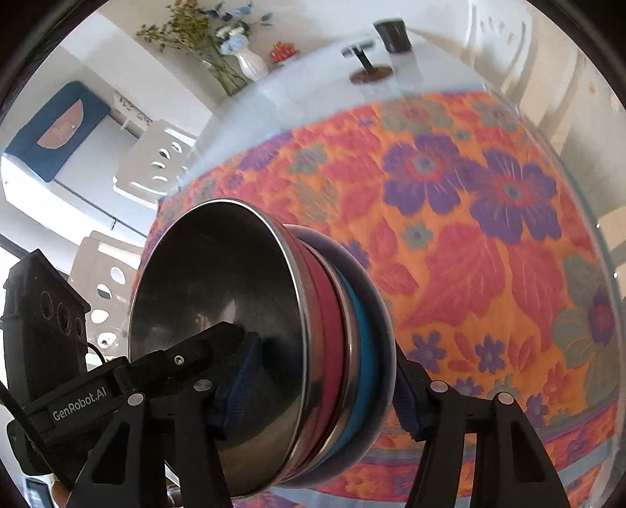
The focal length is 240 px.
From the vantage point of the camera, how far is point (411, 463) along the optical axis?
12.4 centimetres

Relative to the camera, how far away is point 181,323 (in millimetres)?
136

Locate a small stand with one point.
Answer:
(368,67)

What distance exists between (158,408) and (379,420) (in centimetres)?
8.2

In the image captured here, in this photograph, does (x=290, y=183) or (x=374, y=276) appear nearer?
(x=374, y=276)

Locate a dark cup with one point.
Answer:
(393, 36)

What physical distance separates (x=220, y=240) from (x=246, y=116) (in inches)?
22.49

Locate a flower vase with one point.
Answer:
(250, 63)

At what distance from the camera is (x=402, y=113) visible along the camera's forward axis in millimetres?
251

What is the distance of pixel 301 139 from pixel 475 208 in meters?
0.264

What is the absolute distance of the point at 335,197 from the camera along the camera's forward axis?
24.6 centimetres

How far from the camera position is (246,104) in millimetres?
562

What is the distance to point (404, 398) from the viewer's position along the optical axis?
0.077 metres

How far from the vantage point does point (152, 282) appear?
0.126 m

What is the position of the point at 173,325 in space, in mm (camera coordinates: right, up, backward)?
(-90, -31, -133)

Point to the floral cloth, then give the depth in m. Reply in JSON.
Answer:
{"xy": [470, 242], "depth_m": 0.166}

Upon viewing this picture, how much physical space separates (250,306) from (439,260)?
14.5cm

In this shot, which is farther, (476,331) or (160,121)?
(160,121)

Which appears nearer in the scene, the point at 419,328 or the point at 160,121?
the point at 419,328

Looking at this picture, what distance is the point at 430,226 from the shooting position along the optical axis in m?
0.188

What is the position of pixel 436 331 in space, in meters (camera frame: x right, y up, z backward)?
(0.089, -0.040, -0.157)
